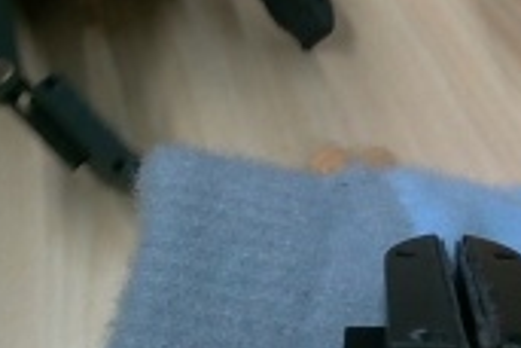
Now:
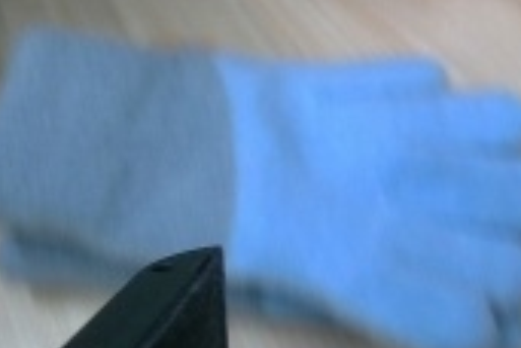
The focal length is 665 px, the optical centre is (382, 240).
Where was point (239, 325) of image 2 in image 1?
out of view
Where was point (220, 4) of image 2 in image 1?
[433, 89]
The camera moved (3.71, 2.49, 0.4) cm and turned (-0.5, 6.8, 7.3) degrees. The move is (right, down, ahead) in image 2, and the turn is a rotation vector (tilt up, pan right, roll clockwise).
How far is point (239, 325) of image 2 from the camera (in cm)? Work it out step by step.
Same point in image 1: out of view, so can't triangulate
Depth ≈ 15.4 cm
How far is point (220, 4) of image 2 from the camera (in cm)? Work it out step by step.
Same point in image 1: (433, 89)
Lens distortion: small
Corrected for the turn = (433, 89) rotated by (0.5, -6.8, -7.3) degrees = (334, 83)
Disparity in x = 334 − 220 = 114 px
Pixels from centre = 334 − 382 = -48 px
Depth = (focal length × move right − pixels from centre × move ahead) ÷ disparity = (665 × 3.71 − (-48) × 0.4) ÷ 114 = (2467.15 − (-19.2)) ÷ 114 = 2486.35 ÷ 114 = 21.8 cm
